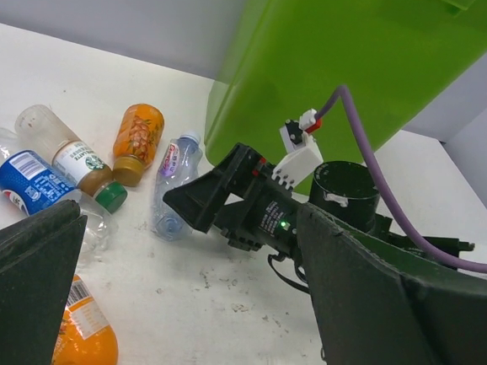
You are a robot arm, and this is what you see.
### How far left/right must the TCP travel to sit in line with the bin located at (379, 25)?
I need to move sideways to line up with the bin located at (379, 25), and the move is 19 cm right.

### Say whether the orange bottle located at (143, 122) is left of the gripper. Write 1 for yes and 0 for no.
1

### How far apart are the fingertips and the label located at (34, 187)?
The separation between the fingertips and the label located at (34, 187) measures 30 cm.

